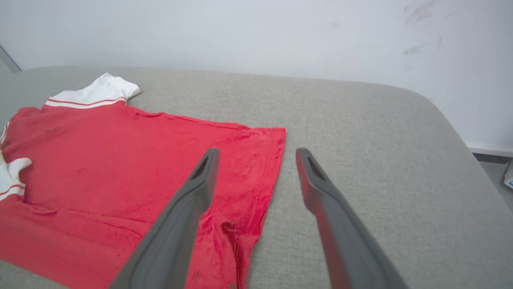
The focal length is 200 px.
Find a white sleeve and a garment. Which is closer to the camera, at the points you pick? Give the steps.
White sleeve: at (109, 90), depth ≈ 37.6 cm
Garment: at (114, 153), depth ≈ 26.6 cm
Comparison: 26.6 < 37.6
Answer: garment
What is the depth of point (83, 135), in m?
0.29
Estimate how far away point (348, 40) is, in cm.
49.2
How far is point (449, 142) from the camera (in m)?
0.29
